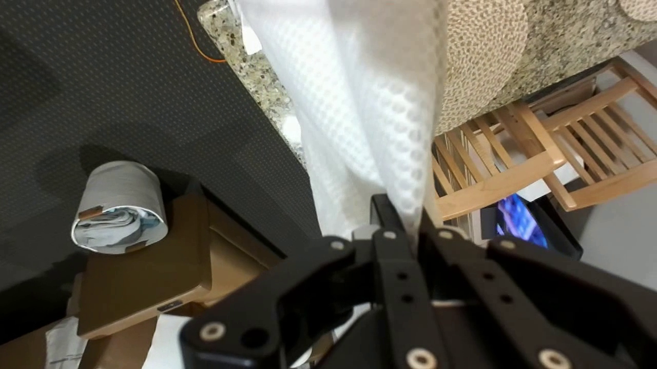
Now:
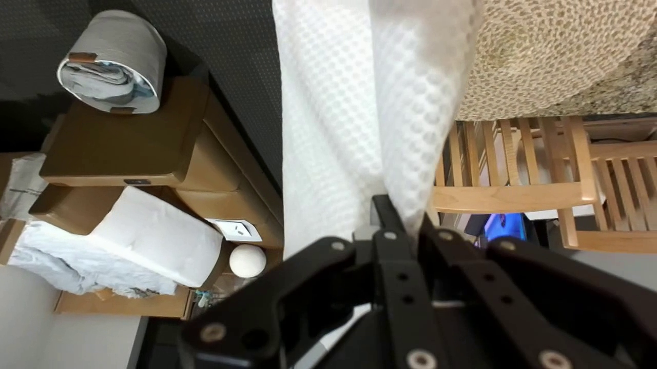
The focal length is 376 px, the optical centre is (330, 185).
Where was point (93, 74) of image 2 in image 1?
[103, 223]
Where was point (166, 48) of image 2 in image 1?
[157, 178]
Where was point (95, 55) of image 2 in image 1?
[101, 207]
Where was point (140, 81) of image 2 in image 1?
[145, 214]
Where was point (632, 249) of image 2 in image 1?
[623, 190]
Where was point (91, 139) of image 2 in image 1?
[115, 284]
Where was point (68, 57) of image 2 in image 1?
[77, 217]
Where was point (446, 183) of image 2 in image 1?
[440, 195]
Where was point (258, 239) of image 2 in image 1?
hidden
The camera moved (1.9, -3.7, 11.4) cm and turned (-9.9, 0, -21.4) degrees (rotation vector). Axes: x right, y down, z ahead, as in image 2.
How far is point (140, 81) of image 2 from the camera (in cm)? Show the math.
Same point in image 1: (145, 214)
Lens distortion: small
Corrected for the turn = (145, 214) rotated by (9.9, 0, 21.4) degrees = (156, 79)
Parallax in x = 156 - 140 = 16 px
Pixels from centre = 156 - 330 = -174 px
Depth = (focal length * move right - pixels from centre * move ahead) / parallax = (376 * 1.9 - (-174) * 11.4) / 16 = (714.4 - (-1983.6)) / 16 = 2698 / 16 = 168.6 cm
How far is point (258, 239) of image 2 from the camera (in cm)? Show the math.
Same point in image 1: hidden, so can't triangulate
Estimated depth ≈ 305.5 cm
